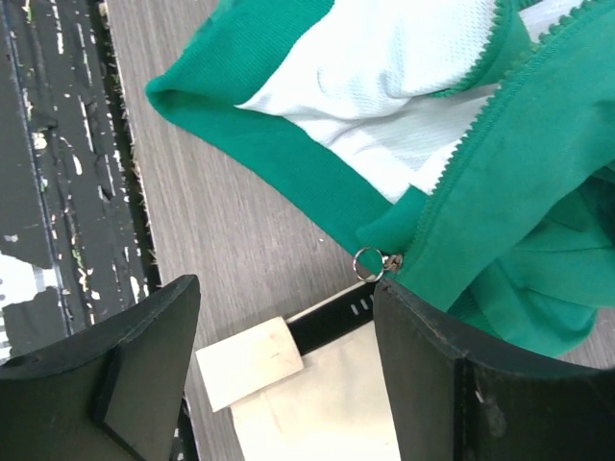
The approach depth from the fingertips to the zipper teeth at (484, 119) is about 45 mm.
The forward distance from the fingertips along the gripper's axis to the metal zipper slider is 49 mm.
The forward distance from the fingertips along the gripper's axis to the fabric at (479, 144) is 41 mm.
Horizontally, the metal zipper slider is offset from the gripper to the right.
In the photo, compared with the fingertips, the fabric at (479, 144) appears higher.
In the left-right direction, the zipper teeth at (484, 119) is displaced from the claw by 73 mm right.
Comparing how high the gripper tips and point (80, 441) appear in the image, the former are higher.
